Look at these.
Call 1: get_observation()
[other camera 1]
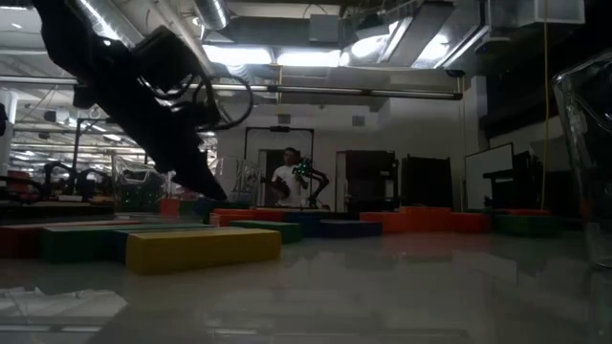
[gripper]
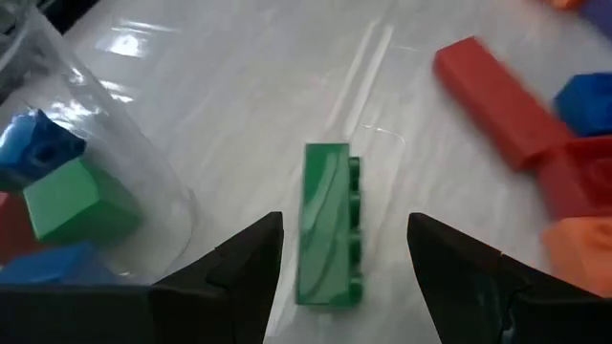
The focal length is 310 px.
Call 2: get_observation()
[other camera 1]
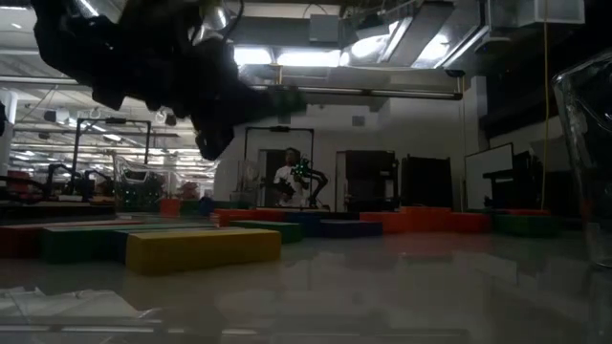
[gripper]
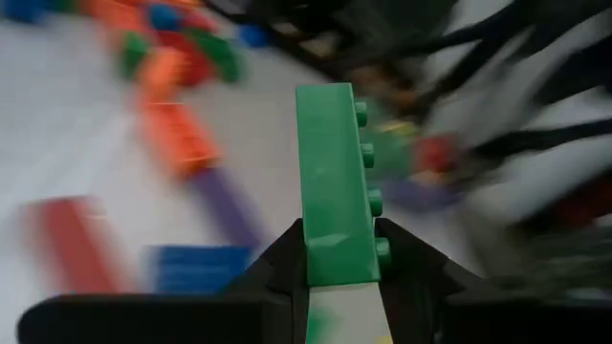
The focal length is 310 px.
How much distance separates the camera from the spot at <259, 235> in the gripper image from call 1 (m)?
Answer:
about 0.086 meters
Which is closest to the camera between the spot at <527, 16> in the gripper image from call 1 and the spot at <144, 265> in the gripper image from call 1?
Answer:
the spot at <144, 265> in the gripper image from call 1
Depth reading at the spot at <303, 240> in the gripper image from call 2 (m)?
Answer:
about 0.082 meters
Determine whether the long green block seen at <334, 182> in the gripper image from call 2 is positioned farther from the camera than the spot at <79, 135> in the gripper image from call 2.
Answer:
no
